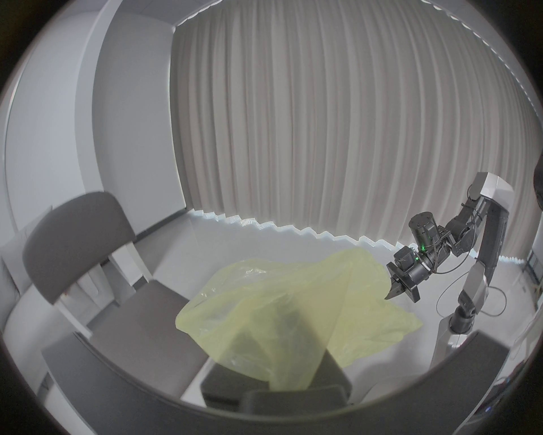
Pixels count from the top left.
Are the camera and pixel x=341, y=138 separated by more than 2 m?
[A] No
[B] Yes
[A] No
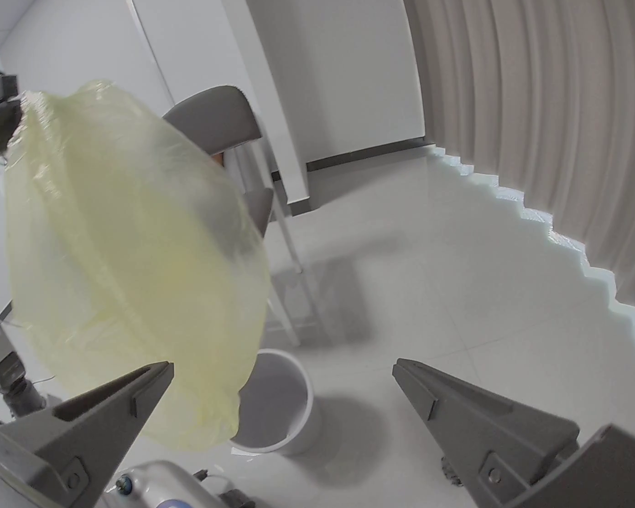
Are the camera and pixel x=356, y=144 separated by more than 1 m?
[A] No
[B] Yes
[B] Yes
